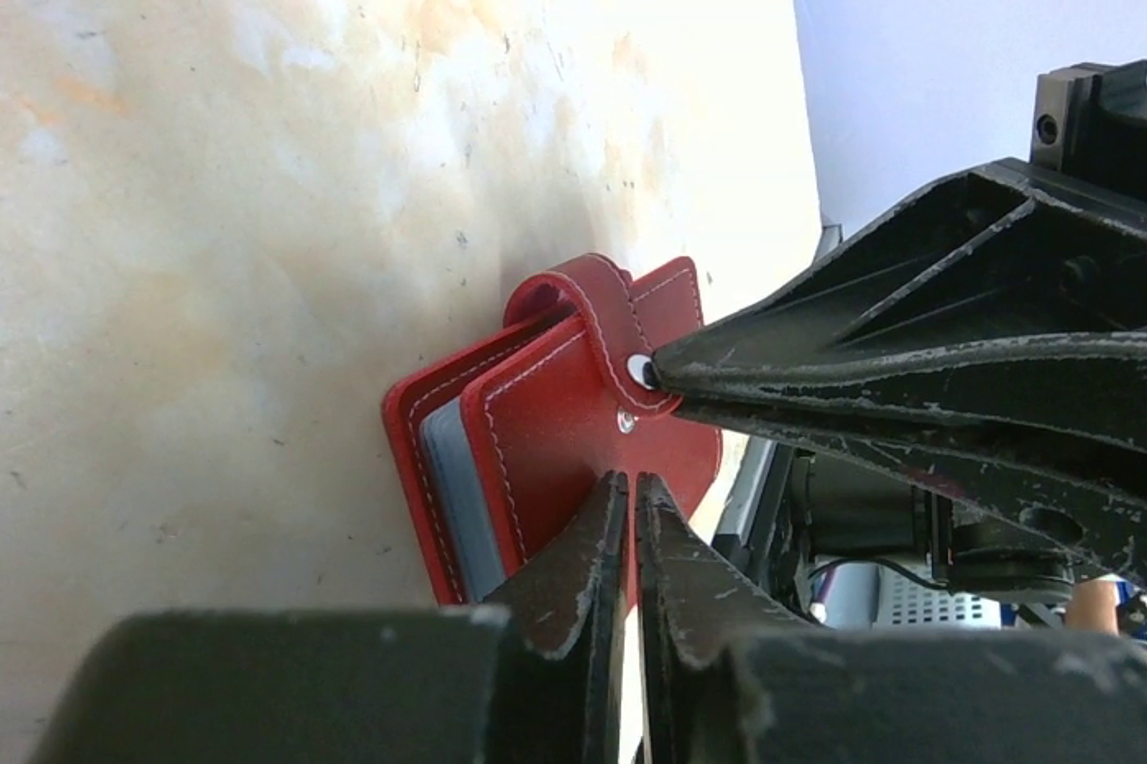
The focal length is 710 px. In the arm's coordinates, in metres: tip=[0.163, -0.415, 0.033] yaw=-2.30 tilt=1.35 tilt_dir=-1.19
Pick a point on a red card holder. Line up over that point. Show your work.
Red card holder: pixel (566, 423)
Where the gripper would land: (628, 486)
Offset right in the image ≈ -0.021 m
Offset up in the image ≈ 0.011 m
Image right, in the arm's axes = (cos(yaw), sin(yaw)) = (cos(-2.30), sin(-2.30)) = (-0.666, -0.746)
Image up, in the arm's axes = (-sin(yaw), cos(yaw)) = (0.746, -0.666)
Move = offset right × image right + offset up × image up = -0.021 × (-0.666, -0.746) + 0.011 × (0.746, -0.666) = (0.022, 0.008) m
Target = tip + move = (0.163, -0.415) + (0.022, 0.008) = (0.185, -0.407) m
Length of the move = √(0.022² + 0.008²) = 0.023 m
Lined up to begin with (within 0.02 m)? 0.023 ≥ 0.02, so no
